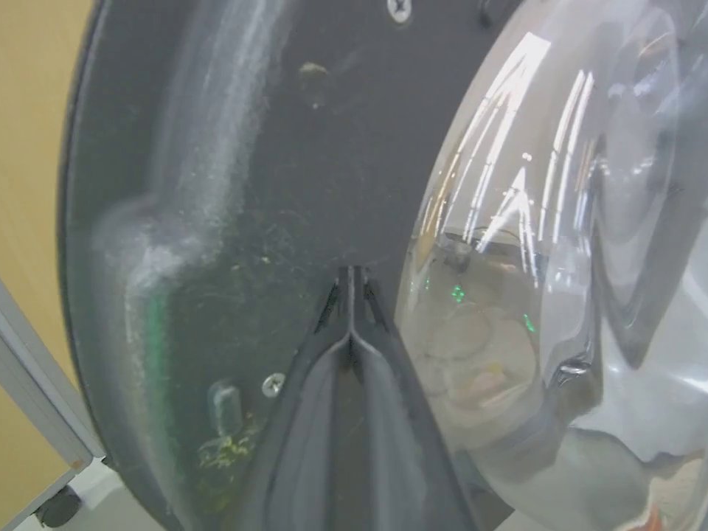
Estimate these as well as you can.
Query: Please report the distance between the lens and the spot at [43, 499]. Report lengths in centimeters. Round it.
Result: 52 centimeters.
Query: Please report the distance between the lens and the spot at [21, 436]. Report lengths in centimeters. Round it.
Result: 47 centimeters.
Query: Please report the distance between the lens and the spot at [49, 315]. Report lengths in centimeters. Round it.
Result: 45 centimeters.
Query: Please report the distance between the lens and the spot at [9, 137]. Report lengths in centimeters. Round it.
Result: 37 centimeters.
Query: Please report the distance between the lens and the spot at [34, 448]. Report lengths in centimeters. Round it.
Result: 49 centimeters.
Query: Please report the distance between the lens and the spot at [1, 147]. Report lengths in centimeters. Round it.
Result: 37 centimeters.
